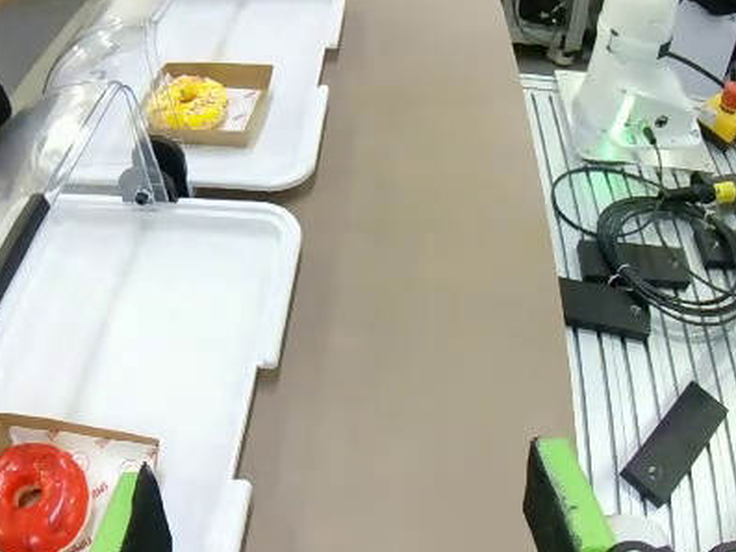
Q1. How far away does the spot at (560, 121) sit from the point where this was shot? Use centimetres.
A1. 103.0 cm.

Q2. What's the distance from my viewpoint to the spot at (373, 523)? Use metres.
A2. 0.461 m.

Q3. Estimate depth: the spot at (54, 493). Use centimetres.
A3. 41.9 cm.

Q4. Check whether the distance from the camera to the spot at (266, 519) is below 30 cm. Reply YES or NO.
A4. NO.

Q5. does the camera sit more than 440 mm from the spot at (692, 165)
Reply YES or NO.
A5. YES.

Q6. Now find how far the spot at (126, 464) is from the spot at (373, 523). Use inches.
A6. 7.2 in.

